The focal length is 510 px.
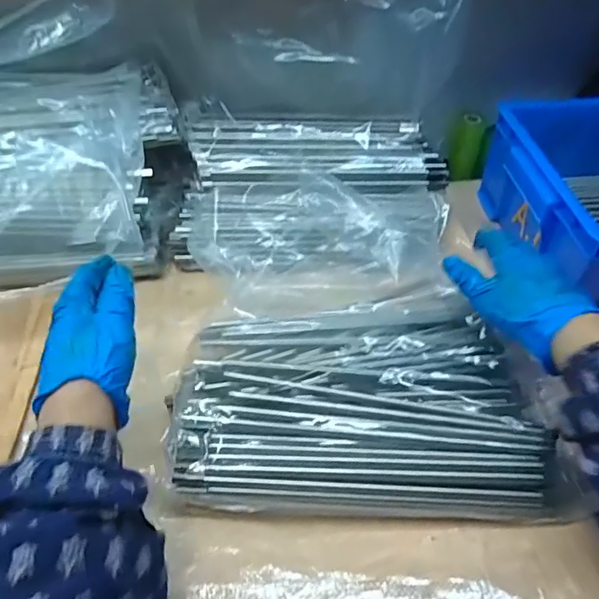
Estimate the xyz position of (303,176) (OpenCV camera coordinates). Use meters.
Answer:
(0.004, -0.129, 0.530)

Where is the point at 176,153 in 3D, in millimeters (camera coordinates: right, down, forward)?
(-146, -172, 595)

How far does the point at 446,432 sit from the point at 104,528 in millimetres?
251

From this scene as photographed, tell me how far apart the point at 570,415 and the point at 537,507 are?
0.084 metres

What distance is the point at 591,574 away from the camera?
1.136 ft

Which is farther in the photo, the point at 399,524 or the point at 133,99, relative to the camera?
the point at 133,99

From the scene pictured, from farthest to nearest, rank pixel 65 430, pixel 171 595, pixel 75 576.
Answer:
pixel 171 595 > pixel 65 430 > pixel 75 576

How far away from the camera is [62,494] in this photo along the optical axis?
0.267 metres

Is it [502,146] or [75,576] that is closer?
[75,576]

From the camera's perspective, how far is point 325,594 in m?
0.339

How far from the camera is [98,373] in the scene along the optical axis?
0.304 meters

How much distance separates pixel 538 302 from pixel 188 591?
32.0 centimetres

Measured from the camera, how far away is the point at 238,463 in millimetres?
379

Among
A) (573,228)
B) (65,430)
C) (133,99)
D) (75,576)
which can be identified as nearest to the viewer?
(75,576)

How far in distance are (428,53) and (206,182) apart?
0.273 meters

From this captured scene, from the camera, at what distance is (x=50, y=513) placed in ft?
0.865

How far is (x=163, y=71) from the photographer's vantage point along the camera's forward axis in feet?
1.851

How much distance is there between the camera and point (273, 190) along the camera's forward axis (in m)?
0.564

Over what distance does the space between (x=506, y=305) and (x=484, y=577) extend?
193 millimetres

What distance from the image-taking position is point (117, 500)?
28.1 cm

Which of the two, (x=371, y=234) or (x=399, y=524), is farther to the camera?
(x=371, y=234)

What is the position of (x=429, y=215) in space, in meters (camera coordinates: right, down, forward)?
(0.144, -0.093, 0.560)

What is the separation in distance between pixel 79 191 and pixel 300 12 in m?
0.302
